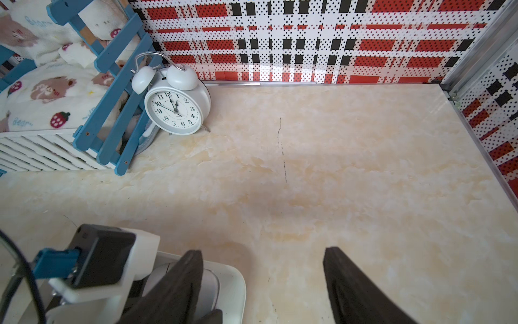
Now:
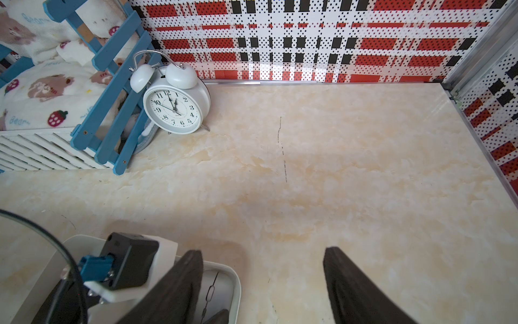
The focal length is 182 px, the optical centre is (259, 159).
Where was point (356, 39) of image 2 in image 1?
[355, 40]
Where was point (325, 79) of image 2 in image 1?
[324, 80]
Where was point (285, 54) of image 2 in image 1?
[284, 56]
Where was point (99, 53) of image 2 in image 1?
[101, 55]
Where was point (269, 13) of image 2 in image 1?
[269, 15]
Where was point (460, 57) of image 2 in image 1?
[458, 58]
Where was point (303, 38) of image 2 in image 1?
[303, 40]
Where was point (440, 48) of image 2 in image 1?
[438, 49]
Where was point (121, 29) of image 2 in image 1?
[123, 31]
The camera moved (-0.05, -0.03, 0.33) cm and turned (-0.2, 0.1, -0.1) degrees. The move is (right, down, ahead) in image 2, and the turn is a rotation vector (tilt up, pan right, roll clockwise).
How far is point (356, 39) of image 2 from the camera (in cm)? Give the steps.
In image 1: (355, 40)
Lens distortion: small, but non-square pixels can throw off triangulation
Depth by eye: about 39.8 cm
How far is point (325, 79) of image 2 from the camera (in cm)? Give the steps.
In image 1: (324, 80)
Lens distortion: small
Without the rotation = (324, 80) rotated by (0.2, -0.1, 0.1) degrees = (324, 79)
Disparity in x = 324 - 325 = -1 px, too small to triangulate
Depth by eye: about 47.5 cm
